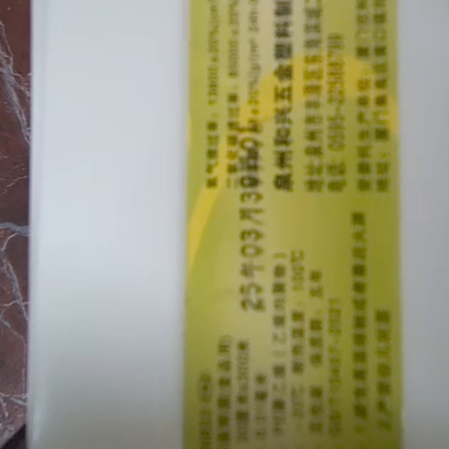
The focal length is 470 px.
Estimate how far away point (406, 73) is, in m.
0.067
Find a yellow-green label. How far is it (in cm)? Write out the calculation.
Position in the image: (294, 439)
Edges: (188, 194), (397, 194)
Span in the image = 397 - 188 = 209 px
Actual span ≈ 3.0 cm
Depth = focal length × actual span / span in the image = 470 × 3.0 / 209 = 6.7 cm
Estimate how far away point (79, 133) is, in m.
0.069
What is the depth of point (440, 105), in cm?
6.6
